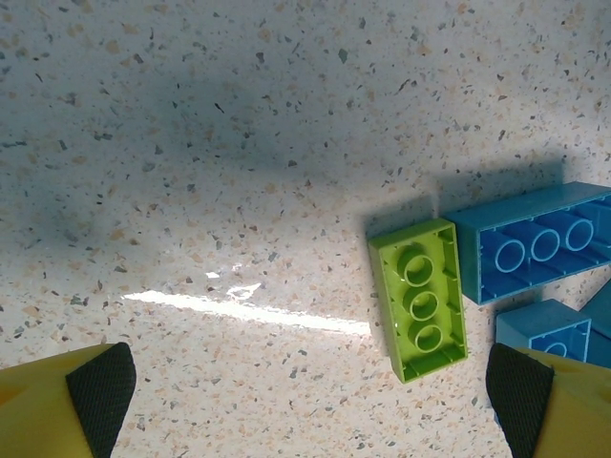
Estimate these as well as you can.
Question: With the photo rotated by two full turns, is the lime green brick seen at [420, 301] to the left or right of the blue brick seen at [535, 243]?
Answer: left

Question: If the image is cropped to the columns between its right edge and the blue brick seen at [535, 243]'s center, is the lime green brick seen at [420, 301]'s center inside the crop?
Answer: no

